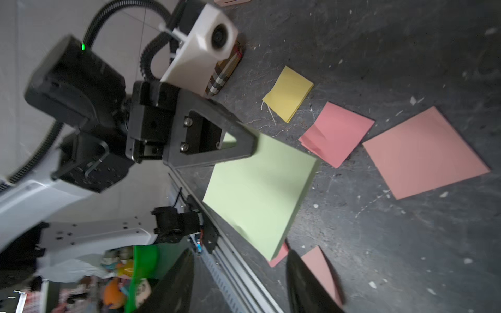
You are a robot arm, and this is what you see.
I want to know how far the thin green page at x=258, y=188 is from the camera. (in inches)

About 5.5 in

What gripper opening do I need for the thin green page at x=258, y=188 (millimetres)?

About 80 mm

